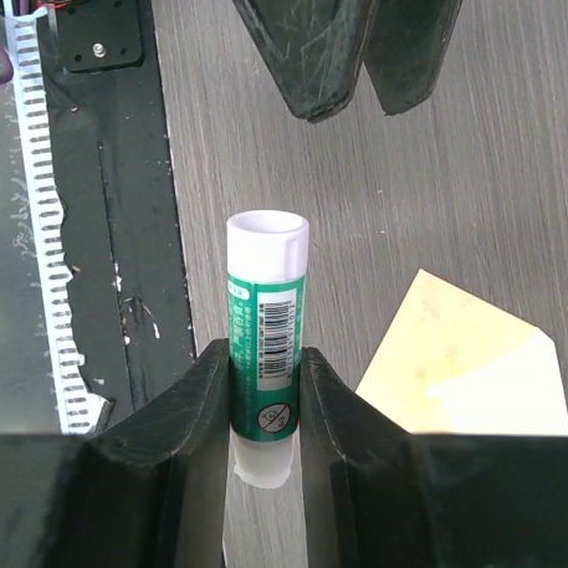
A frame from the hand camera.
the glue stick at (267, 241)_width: 1.8 cm
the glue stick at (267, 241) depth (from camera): 10.9 cm
